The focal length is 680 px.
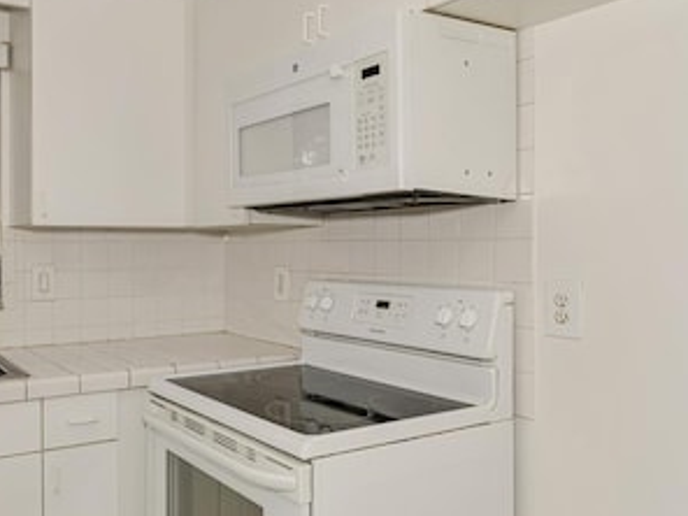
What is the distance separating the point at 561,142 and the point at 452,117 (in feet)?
0.94

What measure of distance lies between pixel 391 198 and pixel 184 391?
0.72m

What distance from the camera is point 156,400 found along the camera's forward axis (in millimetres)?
1809

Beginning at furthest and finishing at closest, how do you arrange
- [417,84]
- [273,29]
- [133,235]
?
[133,235] → [273,29] → [417,84]

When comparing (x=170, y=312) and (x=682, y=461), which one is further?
(x=170, y=312)

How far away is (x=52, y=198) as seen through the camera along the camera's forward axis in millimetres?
2083

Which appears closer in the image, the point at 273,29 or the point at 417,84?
the point at 417,84

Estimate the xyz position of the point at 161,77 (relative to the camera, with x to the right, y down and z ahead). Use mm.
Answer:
(-651, -644, 2338)

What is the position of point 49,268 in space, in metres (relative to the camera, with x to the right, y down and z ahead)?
(-1.08, 0.04, 2.35)

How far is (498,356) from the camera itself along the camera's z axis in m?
1.74

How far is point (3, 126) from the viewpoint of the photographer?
2252 millimetres

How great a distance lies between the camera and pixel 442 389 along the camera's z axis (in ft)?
5.92

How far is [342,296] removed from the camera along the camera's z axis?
82.5 inches

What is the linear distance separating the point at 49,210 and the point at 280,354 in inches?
35.8

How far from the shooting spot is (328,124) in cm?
168

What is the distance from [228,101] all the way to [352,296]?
0.69 metres

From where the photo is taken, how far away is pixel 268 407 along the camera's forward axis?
64.6 inches

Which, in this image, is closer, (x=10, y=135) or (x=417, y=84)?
(x=417, y=84)

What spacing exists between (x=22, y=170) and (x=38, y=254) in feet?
1.13

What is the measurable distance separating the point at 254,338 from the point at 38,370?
37.6 inches

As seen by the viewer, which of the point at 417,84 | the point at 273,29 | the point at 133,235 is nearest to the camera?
the point at 417,84

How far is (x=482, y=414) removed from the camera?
171 cm

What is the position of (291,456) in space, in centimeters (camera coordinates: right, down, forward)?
(-11, 40, 139)
